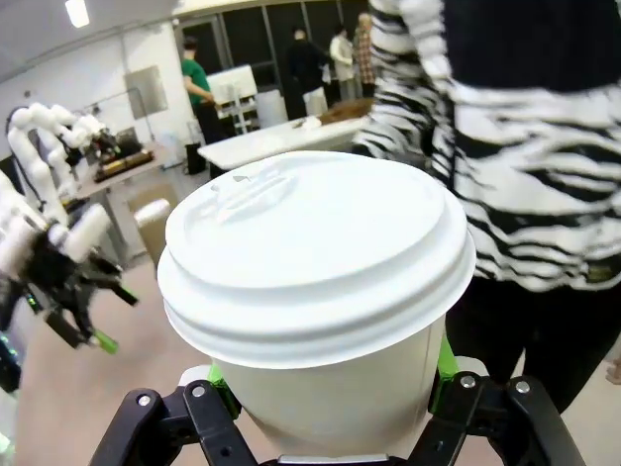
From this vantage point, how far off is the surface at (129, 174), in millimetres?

That's 1759 millimetres.

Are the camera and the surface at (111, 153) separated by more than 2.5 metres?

no

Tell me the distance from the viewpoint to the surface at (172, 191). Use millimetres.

It's about 574 millimetres away.

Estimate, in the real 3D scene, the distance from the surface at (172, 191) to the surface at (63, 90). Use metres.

It comes to 5.983 metres.

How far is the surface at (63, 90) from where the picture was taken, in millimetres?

I'd say 4595 millimetres.

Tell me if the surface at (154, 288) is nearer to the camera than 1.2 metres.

yes

